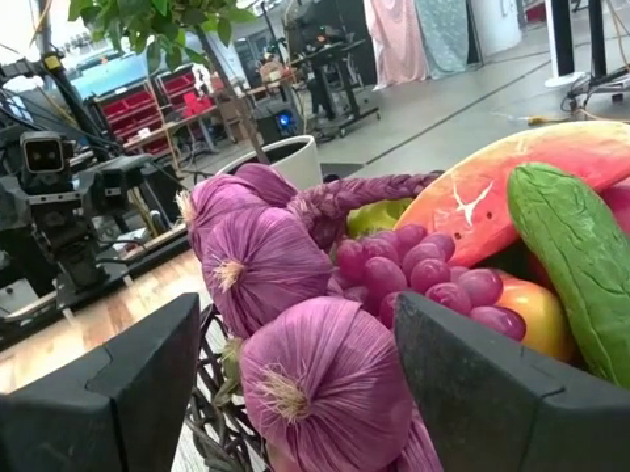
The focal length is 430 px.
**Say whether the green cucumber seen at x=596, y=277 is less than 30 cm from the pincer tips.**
yep

